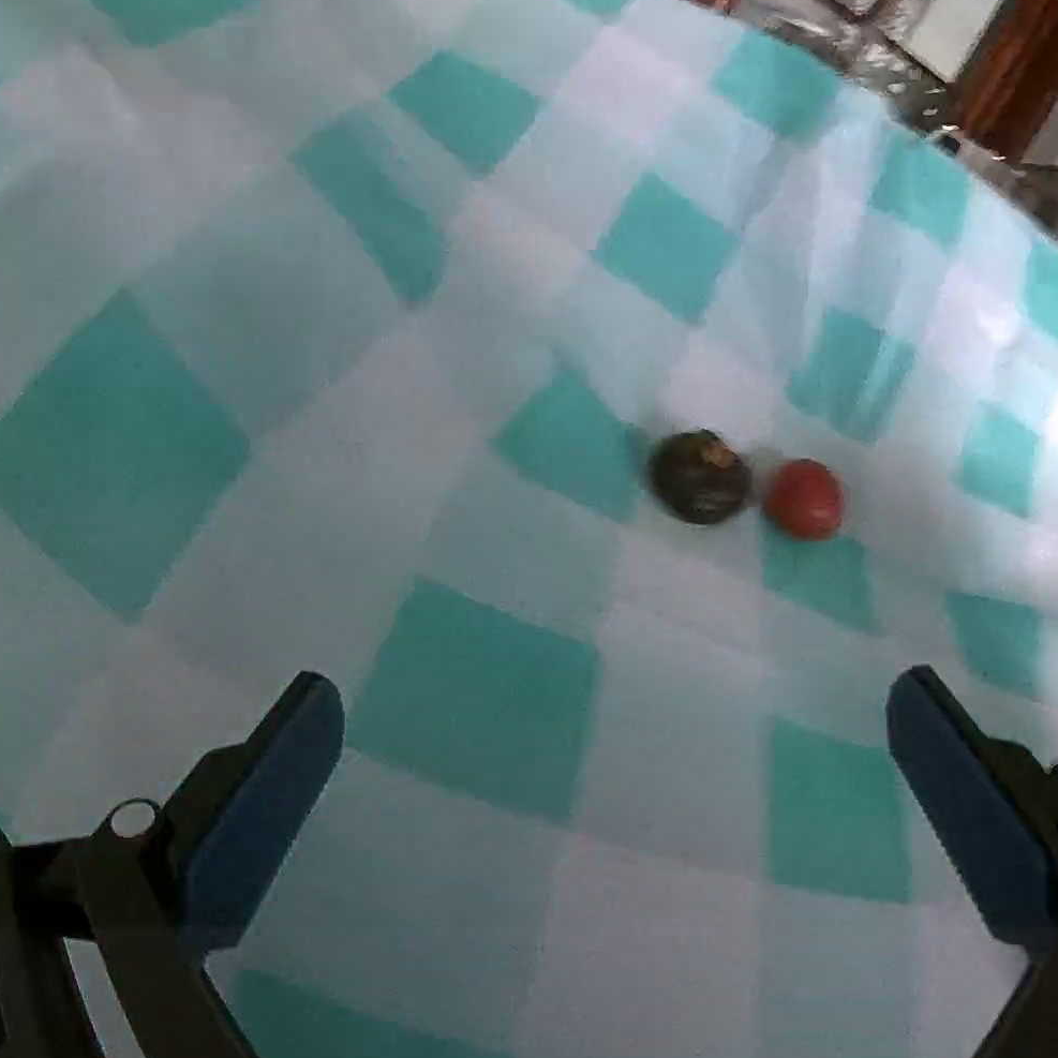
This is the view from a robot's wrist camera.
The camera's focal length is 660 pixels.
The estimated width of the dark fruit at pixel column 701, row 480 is 4 cm.
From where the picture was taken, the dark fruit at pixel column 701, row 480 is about 23 cm away.
